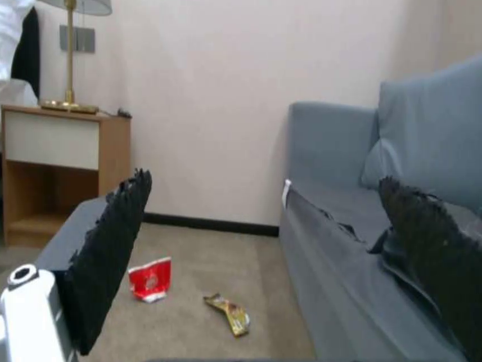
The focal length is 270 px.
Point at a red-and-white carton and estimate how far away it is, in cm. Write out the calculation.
Pixel: (151, 279)
Edges: (130, 288), (171, 276)
Size in the image = sqrt((171 - 130)^2 + (288 - 276)^2) = 43 px
Physical size: about 14.4 cm
Distance = focal length * physical size / size in the image = 270 * 14.4 / 43 = 90.4 cm
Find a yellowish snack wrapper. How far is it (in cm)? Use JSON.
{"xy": [229, 313], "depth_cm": 88.3}
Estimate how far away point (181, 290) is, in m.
1.01
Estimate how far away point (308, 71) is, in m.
1.48
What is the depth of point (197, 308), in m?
0.93
